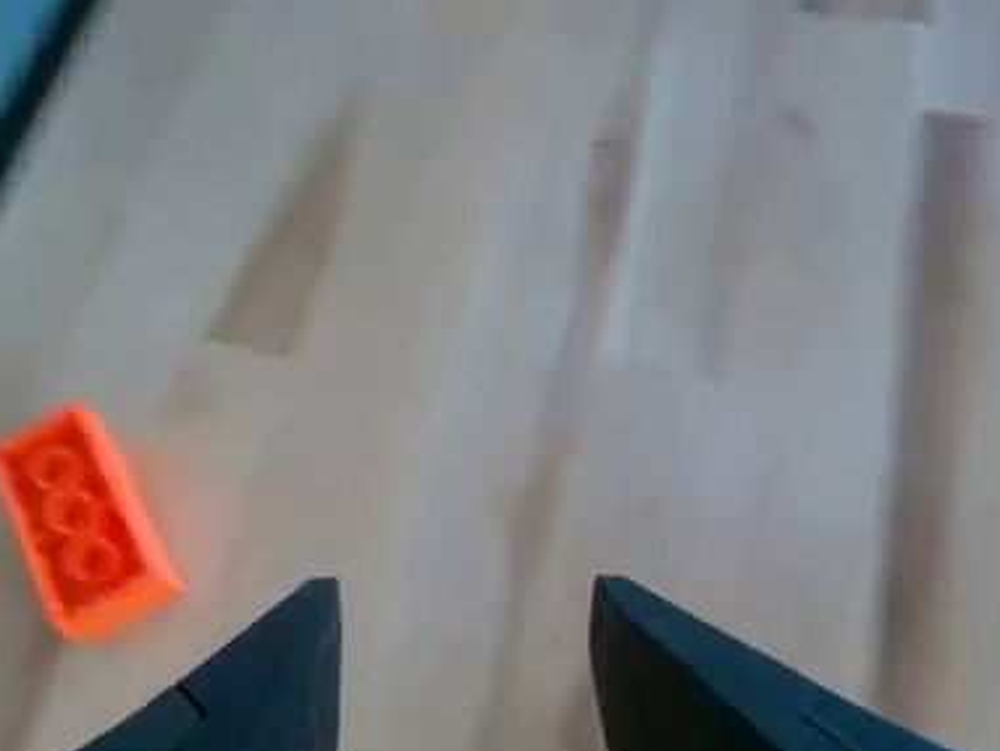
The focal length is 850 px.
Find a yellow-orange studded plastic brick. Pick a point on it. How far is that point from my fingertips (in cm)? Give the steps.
Where the fingertips would meet: pixel (476, 612), depth ≈ 10.9 cm
Yellow-orange studded plastic brick: pixel (95, 552), depth ≈ 24.3 cm
Forward = object depth - fingertip depth = 24.3 - 10.9 = 13.4 cm
Right of the fingertips ≈ -9.6 cm
Down from the fingertips ≈ 0.6 cm
Straight-line distance = √(forward² + right² + down²) = √(13.4² + (-9.6)² + 0.6²) = 16.5 cm
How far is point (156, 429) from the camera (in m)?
0.27
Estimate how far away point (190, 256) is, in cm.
29.6
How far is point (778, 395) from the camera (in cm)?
25.2
